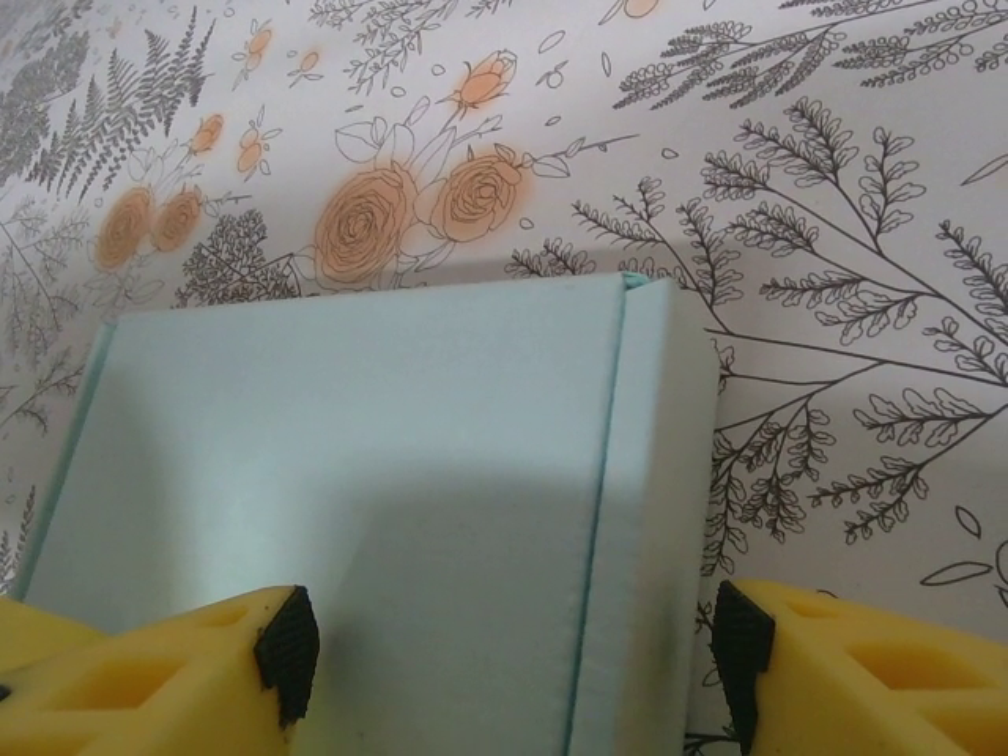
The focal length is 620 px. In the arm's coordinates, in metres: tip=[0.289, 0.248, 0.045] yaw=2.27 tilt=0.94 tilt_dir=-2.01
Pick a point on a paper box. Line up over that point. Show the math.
Paper box: pixel (474, 465)
Spot straight below the gripper: (516, 612)
Error right in the picture ≈ -0.003 m
Error up in the picture ≈ 0.022 m
Picture right, in the arm's axes = (cos(yaw), sin(yaw)) = (cos(2.27), sin(2.27)) = (-0.644, 0.765)
Picture up, in the arm's axes = (-sin(yaw), cos(yaw)) = (-0.765, -0.644)
Move = error right × picture right + error up × picture up = -0.003 × (-0.644, 0.765) + 0.022 × (-0.765, -0.644) = (-0.015, -0.016) m
New position = tip + move = (0.289, 0.248) + (-0.015, -0.016) = (0.274, 0.232) m
Length of the move = √((-0.015)² + (-0.016)²) = 0.022 m
Lined up to begin with (within 0.02 m)? 0.022 ≥ 0.02, so no
